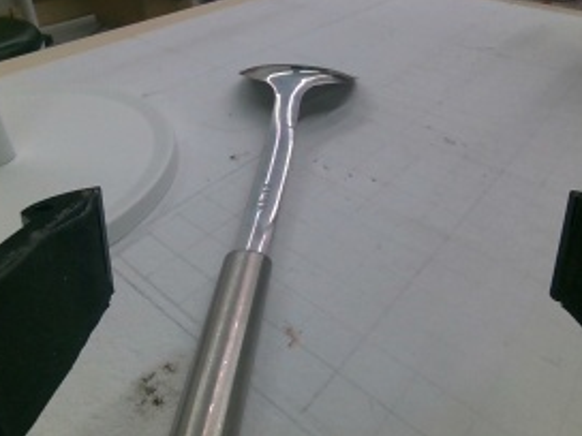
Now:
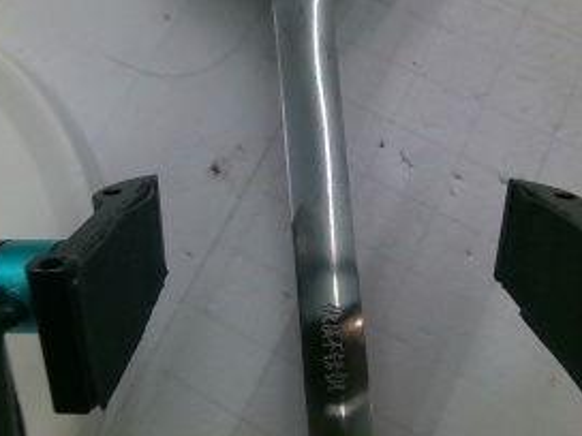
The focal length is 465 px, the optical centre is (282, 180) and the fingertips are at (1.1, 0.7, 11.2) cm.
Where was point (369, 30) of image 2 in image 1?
[322, 129]
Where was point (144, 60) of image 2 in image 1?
[214, 124]
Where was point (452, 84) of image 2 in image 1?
[357, 148]
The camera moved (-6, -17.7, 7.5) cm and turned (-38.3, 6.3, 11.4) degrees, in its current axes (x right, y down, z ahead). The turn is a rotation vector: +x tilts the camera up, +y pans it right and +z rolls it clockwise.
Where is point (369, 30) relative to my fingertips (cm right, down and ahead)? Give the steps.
Same point in image 1: (322, 129)
Lens distortion: small
With the camera's turn undone = (322, 129) rotated by (38.3, -6.3, -11.4) degrees = (219, -280)
Parallax in y = -280 - 30 = -310 px
Pixels from centre = -280 - 180 = -460 px
Depth = (focal length · move down - pixels from centre · move ahead) / parallax = (465 · (-17.7) - (-460) · 7.5) / (-310) = (-8230.5 - (-3450)) / (-310) = -4780.5 / (-310) = 15.4 cm
Right of the camera = (x - centre x) · depth / focal length = (369 - 282) · 15.4 / 465 = 2.9 cm
Down from the camera = (y - centre y) · depth / focal length = (30 - 180) · 15.4 / 465 = -5.0 cm
Offset = (right, down, depth) - fingertips = (2.9, -5.0, 15.4) - (1.1, 0.7, 11.2) = (1.8, -5.7, 4.2) cm
If I closed now, would that point be between the fingertips? no
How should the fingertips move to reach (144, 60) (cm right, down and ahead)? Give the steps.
Same point in image 1: (214, 124)
Lens distortion: small
With the camera's turn undone = (214, 124) rotated by (38.3, -6.3, -11.4) degrees = (66, -262)
Parallax in y = -262 - 60 = -322 px
Pixels from centre = -262 - 180 = -442 px
Depth = (focal length · move down - pixels from centre · move ahead) / parallax = (465 · (-17.7) - (-442) · 7.5) / (-322) = (-8230.5 - (-3315)) / (-322) = -4915.5 / (-322) = 15.3 cm
Right of the camera = (x - centre x) · depth / focal length = (144 - 282) · 15.3 / 465 = -4.5 cm
Down from the camera = (y - centre y) · depth / focal length = (60 - 180) · 15.3 / 465 = -3.9 cm
Offset = (right, down, depth) - fingertips = (-4.5, -3.9, 15.3) - (1.1, 0.7, 11.2) = (-5.6, -4.6, 4.1) cm
If I closed now, would that point be between the fingertips? no
